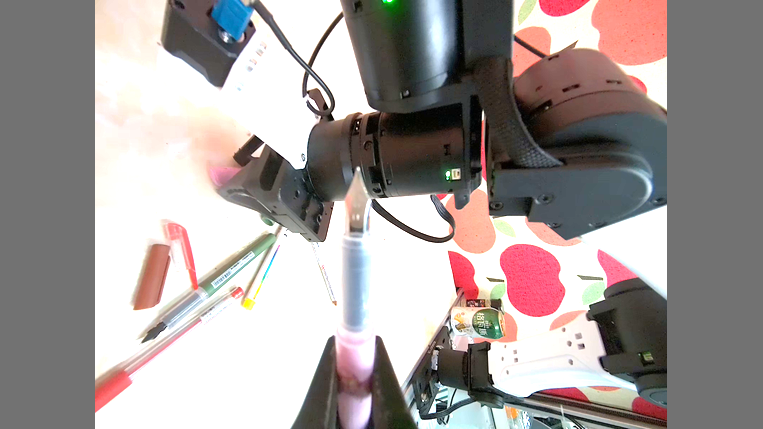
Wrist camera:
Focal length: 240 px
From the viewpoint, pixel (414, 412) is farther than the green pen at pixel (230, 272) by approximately 23.3 centimetres.
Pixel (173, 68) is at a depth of 10.8 centimetres.
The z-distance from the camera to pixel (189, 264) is 17.6 centimetres.
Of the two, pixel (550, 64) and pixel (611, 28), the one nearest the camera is pixel (550, 64).
